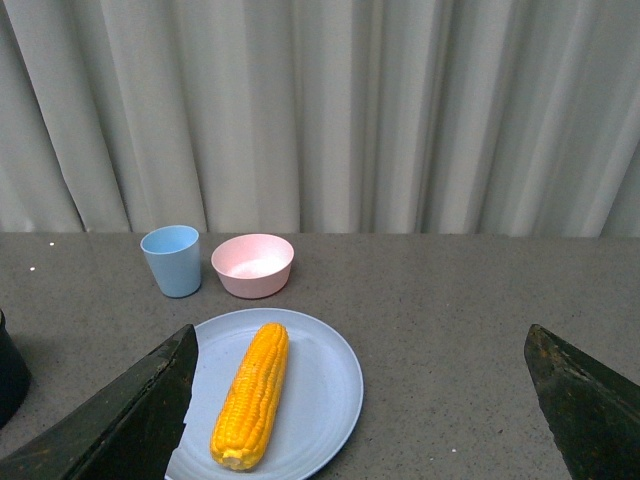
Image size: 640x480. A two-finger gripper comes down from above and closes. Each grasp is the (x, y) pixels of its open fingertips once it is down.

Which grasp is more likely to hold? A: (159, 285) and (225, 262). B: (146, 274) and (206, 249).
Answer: B

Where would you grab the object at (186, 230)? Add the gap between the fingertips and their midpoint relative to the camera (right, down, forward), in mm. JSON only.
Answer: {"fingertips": [[140, 264], [206, 250]], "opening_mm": 90, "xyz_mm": [-206, 17, 559]}

